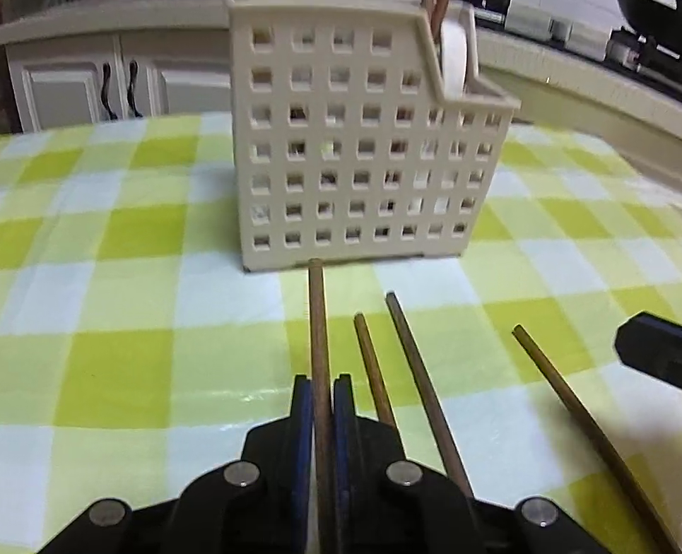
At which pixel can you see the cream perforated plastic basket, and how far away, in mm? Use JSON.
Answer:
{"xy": [361, 149], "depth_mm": 208}

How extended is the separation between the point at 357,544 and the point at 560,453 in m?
0.15

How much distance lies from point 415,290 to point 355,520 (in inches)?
7.35

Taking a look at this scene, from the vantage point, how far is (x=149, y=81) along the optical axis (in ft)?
2.15

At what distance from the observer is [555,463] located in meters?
0.17

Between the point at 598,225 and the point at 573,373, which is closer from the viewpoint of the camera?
the point at 573,373

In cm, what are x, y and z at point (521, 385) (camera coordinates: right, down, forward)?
(9.2, 5.5, 20.5)

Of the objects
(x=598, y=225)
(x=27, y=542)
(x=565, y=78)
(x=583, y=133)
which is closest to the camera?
(x=27, y=542)

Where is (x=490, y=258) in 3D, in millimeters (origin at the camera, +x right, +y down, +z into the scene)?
(100, -12, 279)

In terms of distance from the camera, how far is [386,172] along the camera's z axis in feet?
0.72

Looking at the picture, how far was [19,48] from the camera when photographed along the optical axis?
25.66 inches

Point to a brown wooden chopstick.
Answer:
(325, 454)

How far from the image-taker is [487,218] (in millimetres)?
316

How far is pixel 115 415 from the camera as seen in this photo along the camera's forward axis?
0.553ft

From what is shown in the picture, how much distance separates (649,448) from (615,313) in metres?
0.10

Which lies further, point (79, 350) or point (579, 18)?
point (579, 18)

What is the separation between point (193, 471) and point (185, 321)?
0.08 m

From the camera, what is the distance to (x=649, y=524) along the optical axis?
0.14 metres

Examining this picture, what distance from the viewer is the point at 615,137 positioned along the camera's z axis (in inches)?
19.73
